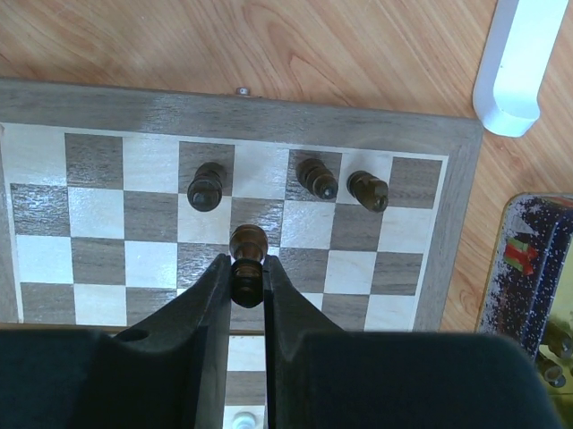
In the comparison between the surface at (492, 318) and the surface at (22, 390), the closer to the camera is the surface at (22, 390).
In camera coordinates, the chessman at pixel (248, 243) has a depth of 0.16 m.
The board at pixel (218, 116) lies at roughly 0.21 m from the camera.
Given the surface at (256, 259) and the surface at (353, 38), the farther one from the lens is the surface at (353, 38).
